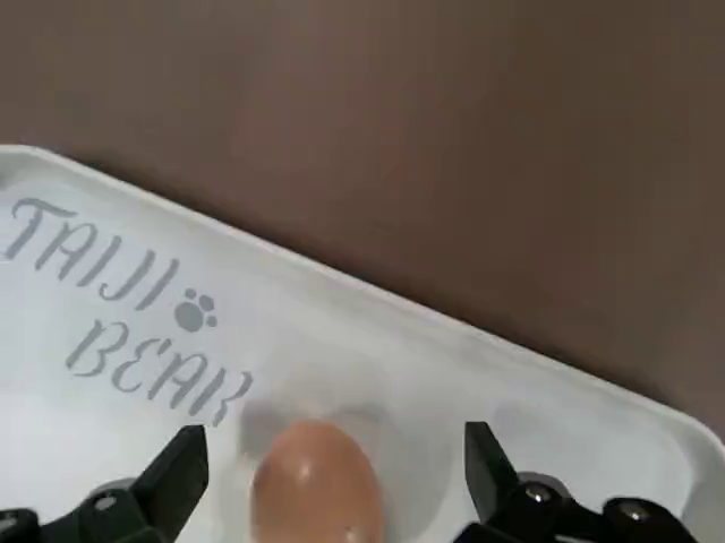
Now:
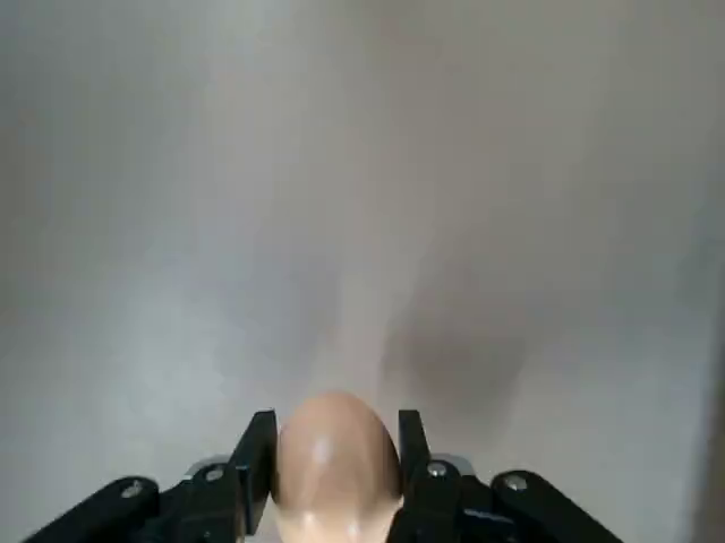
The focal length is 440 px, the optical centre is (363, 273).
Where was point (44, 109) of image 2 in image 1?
out of view
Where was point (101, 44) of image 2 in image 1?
out of view
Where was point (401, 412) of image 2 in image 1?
on the gripper
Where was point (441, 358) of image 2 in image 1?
out of view
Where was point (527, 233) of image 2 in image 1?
out of view
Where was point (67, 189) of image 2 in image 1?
out of view
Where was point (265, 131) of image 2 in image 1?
out of view
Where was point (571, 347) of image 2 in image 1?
out of view
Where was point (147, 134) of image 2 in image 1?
out of view
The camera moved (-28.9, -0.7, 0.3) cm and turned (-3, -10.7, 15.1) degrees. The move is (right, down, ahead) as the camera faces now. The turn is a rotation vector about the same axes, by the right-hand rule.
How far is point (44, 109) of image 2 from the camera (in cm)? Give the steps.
In image 1: out of view, so can't triangulate
Depth ~ 23.0 cm
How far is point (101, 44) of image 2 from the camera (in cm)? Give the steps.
In image 1: out of view, so can't triangulate
Depth ~ 22.4 cm
